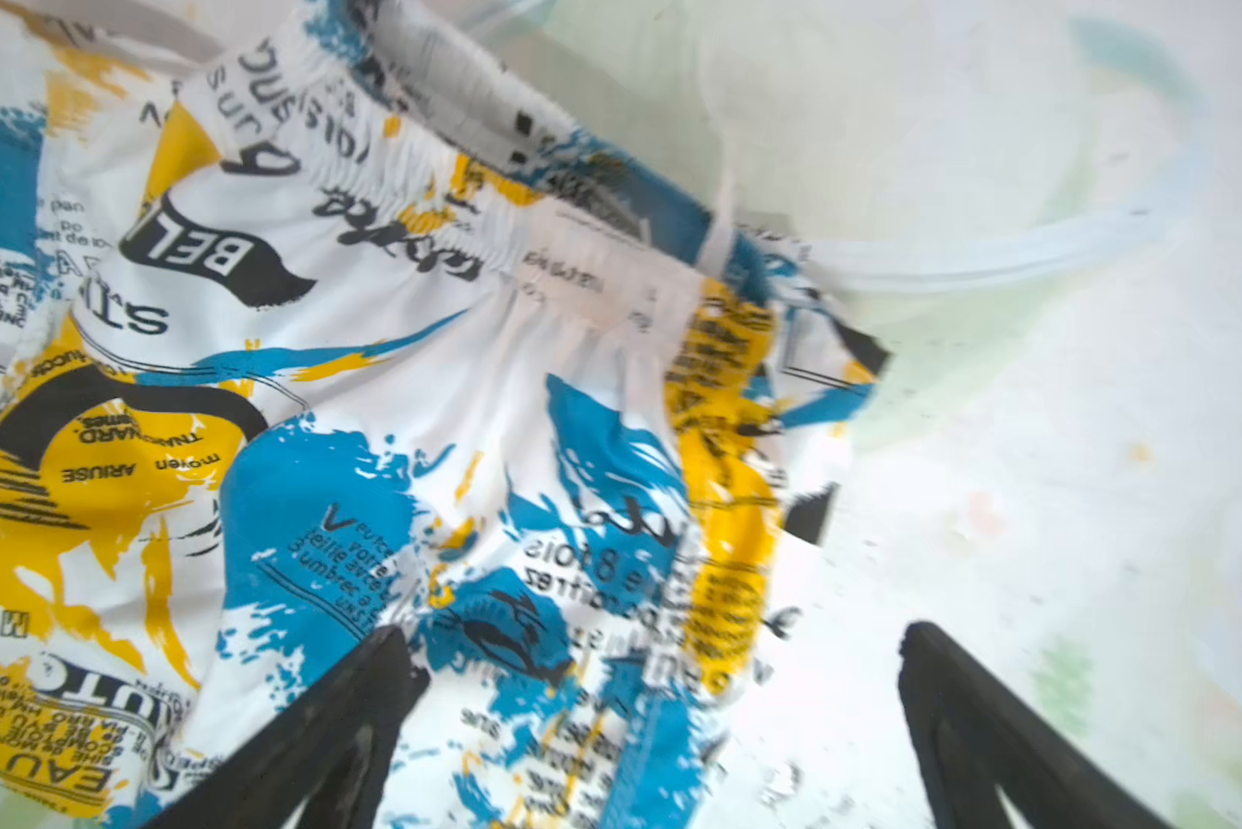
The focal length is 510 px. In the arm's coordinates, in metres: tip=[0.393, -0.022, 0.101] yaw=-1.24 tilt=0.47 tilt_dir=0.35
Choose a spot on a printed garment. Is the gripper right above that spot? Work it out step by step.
Printed garment: pixel (383, 389)
Where the gripper would land: (654, 542)
Offset right in the image ≈ -0.074 m
Offset up in the image ≈ 0.046 m
Image right, in the arm's axes = (cos(yaw), sin(yaw)) = (cos(-1.24), sin(-1.24)) = (0.325, -0.946)
Image up, in the arm's axes = (-sin(yaw), cos(yaw)) = (0.946, 0.325)
Move = offset right · image right + offset up · image up = -0.074 · (0.325, -0.946) + 0.046 · (0.946, 0.325) = (0.019, 0.085) m
New position = tip + move = (0.393, -0.022) + (0.019, 0.085) = (0.412, 0.063) m
Length of the move = √(0.019² + 0.085²) = 0.087 m
Lined up (within 0.02 m)? 0.087 ≥ 0.02, so no
